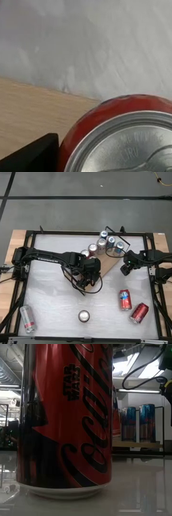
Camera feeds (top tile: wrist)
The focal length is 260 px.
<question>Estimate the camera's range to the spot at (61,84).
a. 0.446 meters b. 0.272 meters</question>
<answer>b</answer>
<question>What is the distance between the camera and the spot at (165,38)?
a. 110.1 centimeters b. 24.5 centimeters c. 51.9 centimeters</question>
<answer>b</answer>
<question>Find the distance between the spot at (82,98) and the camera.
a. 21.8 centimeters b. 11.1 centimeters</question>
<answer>a</answer>
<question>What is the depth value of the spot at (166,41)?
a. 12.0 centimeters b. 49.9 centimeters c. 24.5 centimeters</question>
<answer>c</answer>
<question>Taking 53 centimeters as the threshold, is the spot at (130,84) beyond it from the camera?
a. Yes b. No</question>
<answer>b</answer>
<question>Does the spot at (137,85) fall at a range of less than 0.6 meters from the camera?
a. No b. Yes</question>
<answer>b</answer>
